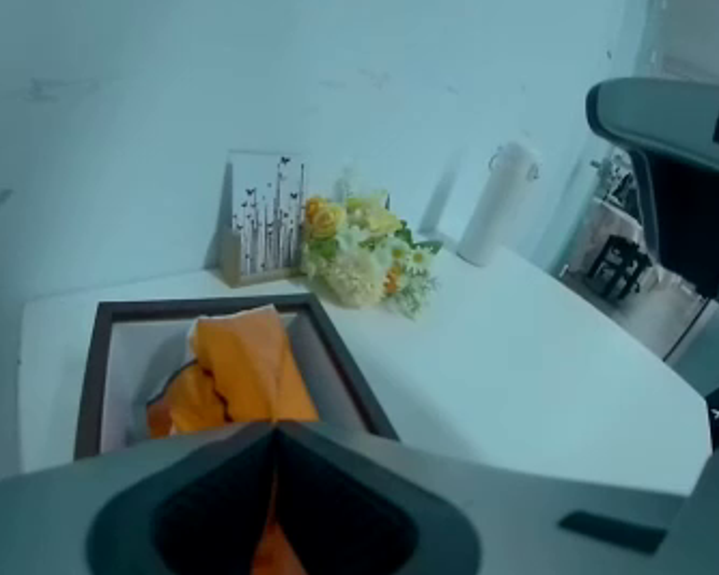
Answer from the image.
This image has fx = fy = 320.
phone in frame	NO
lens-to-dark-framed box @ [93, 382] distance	4.3 inches
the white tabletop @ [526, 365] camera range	15.7 inches
